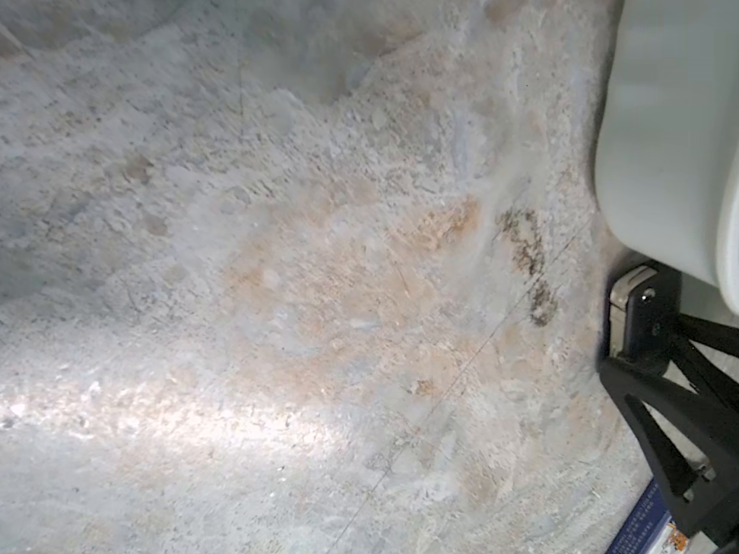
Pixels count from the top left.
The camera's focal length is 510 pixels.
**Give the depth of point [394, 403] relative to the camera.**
About 192 millimeters

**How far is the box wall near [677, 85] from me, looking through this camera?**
About 158 millimeters

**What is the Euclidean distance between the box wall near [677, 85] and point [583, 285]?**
About 85 millimeters

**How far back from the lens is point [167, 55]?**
About 130 millimeters

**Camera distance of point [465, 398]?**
About 209 millimeters

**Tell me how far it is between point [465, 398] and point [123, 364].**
About 129 millimeters

